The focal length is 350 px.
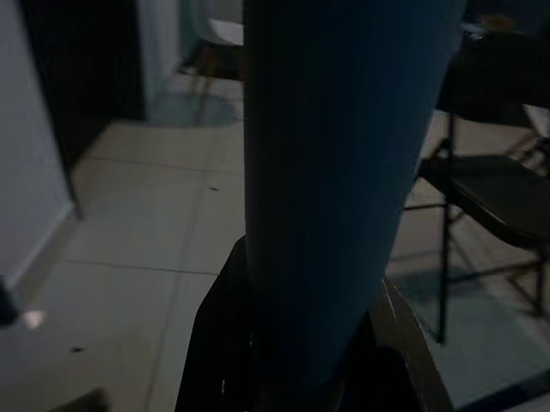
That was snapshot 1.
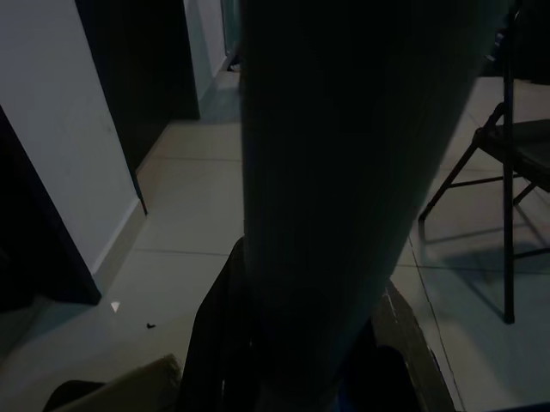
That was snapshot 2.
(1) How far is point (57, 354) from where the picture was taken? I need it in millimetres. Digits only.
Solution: 841
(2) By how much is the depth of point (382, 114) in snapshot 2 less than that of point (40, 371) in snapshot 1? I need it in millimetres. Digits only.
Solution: 724
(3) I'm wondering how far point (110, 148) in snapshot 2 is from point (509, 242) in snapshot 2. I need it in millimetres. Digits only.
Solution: 1091
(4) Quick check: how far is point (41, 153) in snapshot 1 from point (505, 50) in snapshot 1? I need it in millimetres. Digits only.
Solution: 1199
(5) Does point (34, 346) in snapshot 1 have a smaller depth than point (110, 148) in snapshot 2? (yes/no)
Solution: Yes
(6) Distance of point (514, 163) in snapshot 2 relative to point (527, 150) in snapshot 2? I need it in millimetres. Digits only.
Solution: 51
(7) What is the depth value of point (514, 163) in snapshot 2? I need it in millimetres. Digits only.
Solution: 862
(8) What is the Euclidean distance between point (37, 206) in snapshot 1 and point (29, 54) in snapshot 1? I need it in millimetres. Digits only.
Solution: 363
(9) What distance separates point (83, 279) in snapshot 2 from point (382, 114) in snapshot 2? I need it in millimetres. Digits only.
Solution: 998
